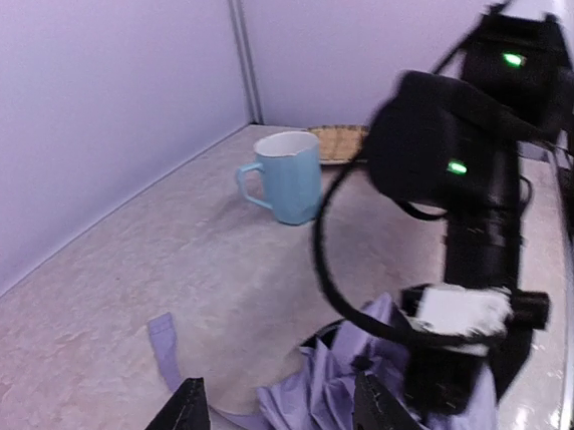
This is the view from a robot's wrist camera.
1. Judge whether pixel (x=265, y=258) lies more than 90 centimetres away from the camera.
No.
2. Judge whether pixel (x=456, y=170) lies more than 20 centimetres away from the camera.
No.
3. Judge whether pixel (x=287, y=386) lies more than 60 centimetres away from the camera.
No.
